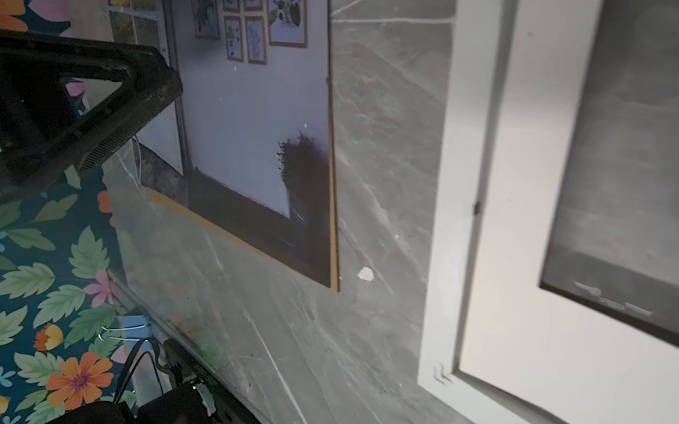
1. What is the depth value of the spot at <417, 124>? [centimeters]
Maybe 18.9 centimeters.
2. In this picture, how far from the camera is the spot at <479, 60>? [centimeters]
Maybe 13.7 centimeters.
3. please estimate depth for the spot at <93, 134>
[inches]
The camera is 7.5 inches from the spot at <93, 134>.
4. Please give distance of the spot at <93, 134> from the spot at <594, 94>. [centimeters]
approx 20.3 centimeters
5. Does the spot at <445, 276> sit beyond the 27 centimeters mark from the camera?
no
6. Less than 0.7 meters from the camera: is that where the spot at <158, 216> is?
yes
